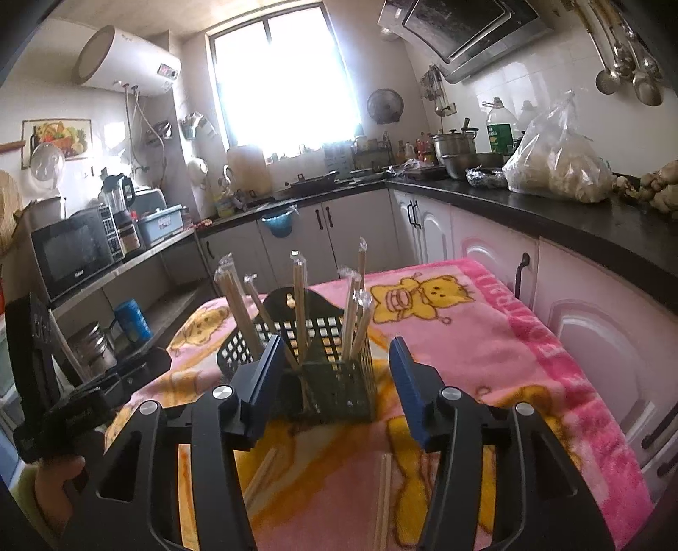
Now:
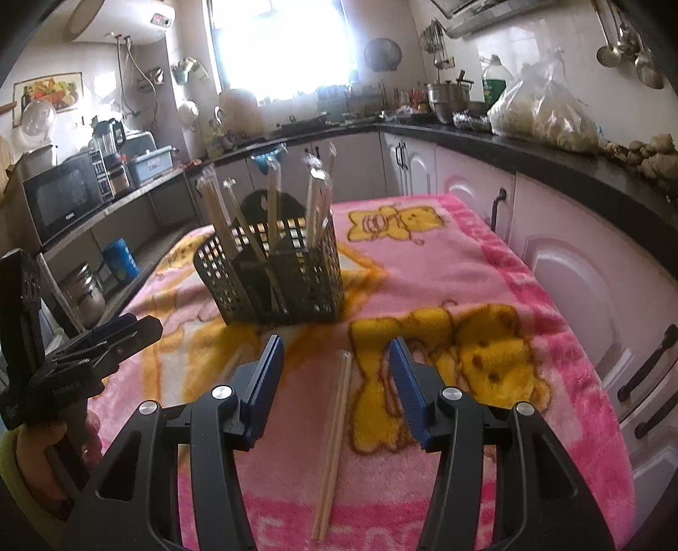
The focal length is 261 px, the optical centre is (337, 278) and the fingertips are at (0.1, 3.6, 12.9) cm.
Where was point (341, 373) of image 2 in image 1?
[381, 475]
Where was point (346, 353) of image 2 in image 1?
[385, 454]
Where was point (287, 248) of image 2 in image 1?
[321, 358]
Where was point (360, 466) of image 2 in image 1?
out of view
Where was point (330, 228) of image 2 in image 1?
[365, 339]
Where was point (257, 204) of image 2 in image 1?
[283, 302]
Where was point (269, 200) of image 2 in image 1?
[296, 299]
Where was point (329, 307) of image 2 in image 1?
[365, 407]
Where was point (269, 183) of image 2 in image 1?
[295, 279]
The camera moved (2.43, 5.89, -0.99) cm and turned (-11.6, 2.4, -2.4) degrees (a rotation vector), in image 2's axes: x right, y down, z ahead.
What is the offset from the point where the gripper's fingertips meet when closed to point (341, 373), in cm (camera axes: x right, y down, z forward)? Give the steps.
Same point in image 1: (381, 475)
Lens distortion: too large to triangulate
Estimated depth ≈ 26.0 cm
Right of the camera ≈ 0.4 cm
Down from the camera ≈ 9.9 cm
Offset = (right, down, depth) - fingertips = (0.4, 9.9, 26.0) - (0.1, 3.6, 12.9) = (0.3, 6.3, 13.1) cm
Between the fingers? no
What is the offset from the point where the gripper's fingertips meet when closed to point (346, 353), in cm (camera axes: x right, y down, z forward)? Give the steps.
Same point in image 1: (385, 454)
Lens distortion: too large to triangulate
Estimated depth ≈ 27.9 cm
Right of the camera ≈ 1.0 cm
Down from the camera ≈ 8.2 cm
Offset = (right, down, depth) - fingertips = (1.0, 8.2, 27.9) - (0.1, 3.6, 12.9) = (0.9, 4.6, 15.0) cm
Between the fingers? no
